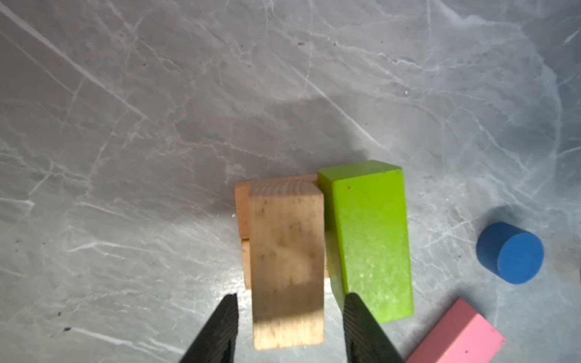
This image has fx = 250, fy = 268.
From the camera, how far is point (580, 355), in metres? I'd say 0.185 metres.
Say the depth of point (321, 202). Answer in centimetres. Point (321, 202) sits about 9.8 centimetres away.
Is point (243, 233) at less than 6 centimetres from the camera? no
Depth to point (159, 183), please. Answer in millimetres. Approximately 133 millimetres.
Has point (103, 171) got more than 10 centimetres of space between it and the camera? yes
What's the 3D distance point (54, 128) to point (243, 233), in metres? That's roughly 0.104 metres.
